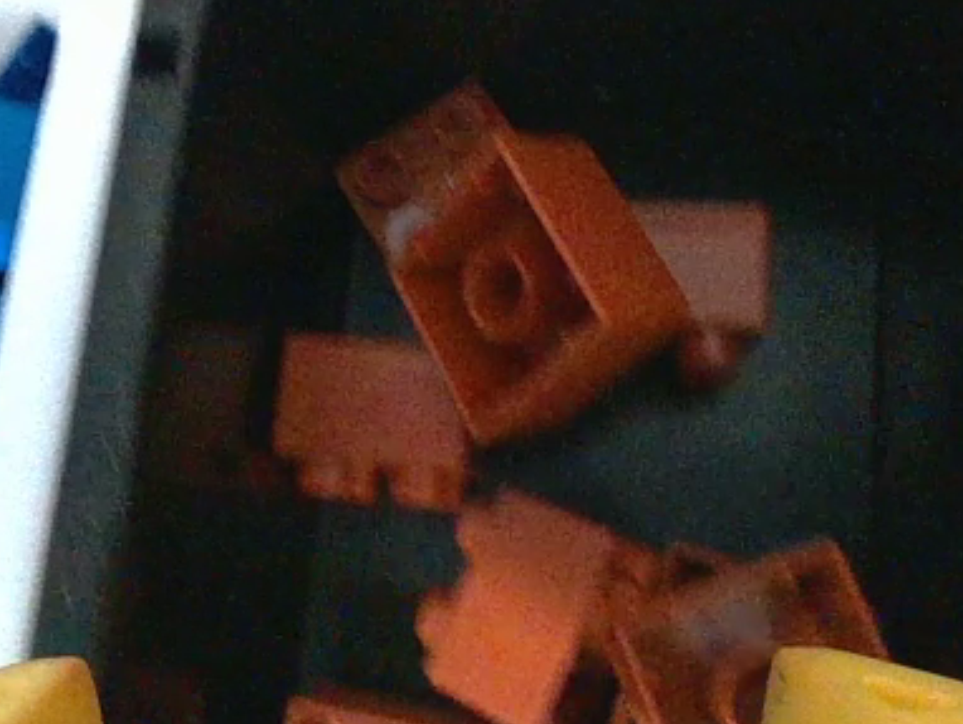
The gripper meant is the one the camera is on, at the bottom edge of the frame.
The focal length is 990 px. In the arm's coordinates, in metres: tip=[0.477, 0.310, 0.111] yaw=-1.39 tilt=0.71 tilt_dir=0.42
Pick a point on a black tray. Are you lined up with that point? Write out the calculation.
Black tray: pixel (175, 104)
Going straight down, the gripper lands at: (501, 662)
Error right in the picture ~ -0.033 m
Error up in the picture ~ 0.070 m
Picture right, in the arm's axes = (cos(yaw), sin(yaw)) = (cos(-1.39), sin(-1.39)) = (0.180, -0.984)
Picture up, in the arm's axes = (-sin(yaw), cos(yaw)) = (0.984, 0.180)
Move = error right * picture right + error up * picture up = -0.033 * (0.180, -0.984) + 0.070 * (0.984, 0.180) = (0.063, 0.045) m
Target = tip + move = (0.477, 0.310) + (0.063, 0.045) = (0.540, 0.355) m
Distance to move = sqrt(0.063**2 + 0.045**2) = 0.077 m
Lined up (within 0.02 m)? 0.077 >= 0.02, so no
